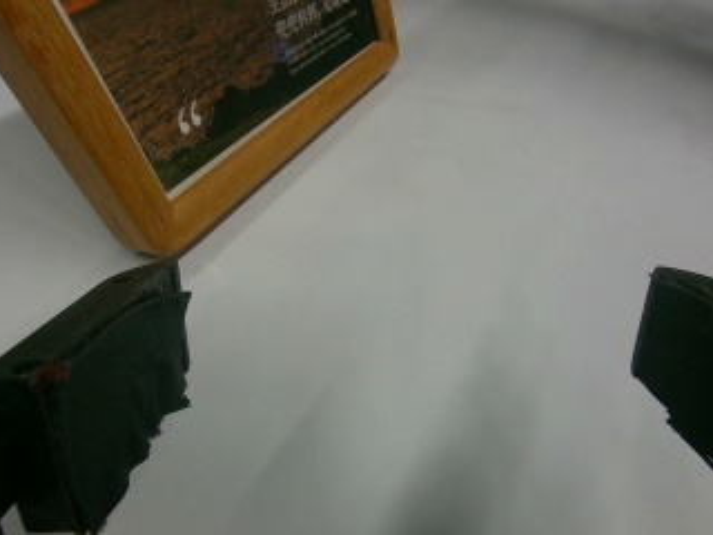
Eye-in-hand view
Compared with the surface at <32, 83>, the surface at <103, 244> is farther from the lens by 4 centimetres.
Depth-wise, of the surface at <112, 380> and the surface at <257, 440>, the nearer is the surface at <112, 380>.
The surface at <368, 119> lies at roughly 23 centimetres from the camera.
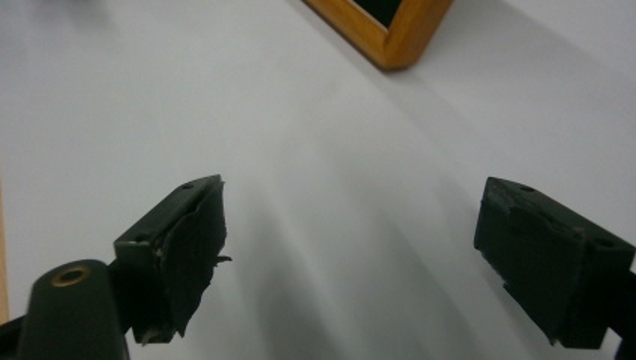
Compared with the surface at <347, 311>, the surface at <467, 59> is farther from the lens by 7 centimetres.
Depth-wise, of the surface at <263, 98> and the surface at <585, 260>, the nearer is the surface at <585, 260>.
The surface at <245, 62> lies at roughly 18 centimetres from the camera.
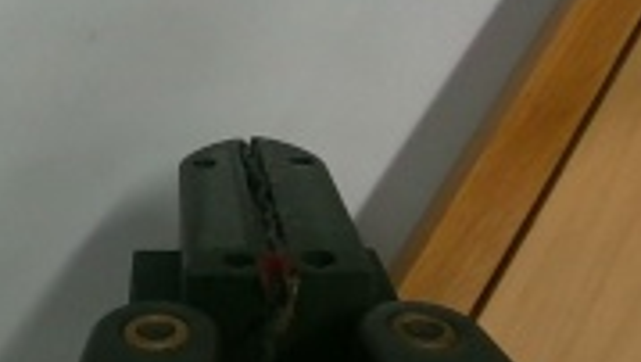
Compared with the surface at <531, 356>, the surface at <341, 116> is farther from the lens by 3 centimetres.
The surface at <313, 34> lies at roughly 13 centimetres from the camera.
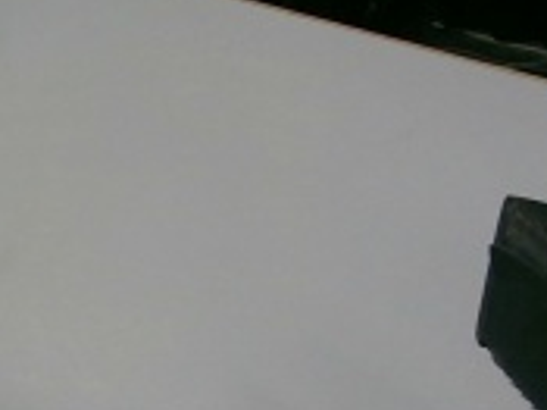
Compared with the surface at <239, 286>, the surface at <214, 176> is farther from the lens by 7 centimetres.
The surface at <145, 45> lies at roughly 48 centimetres from the camera.
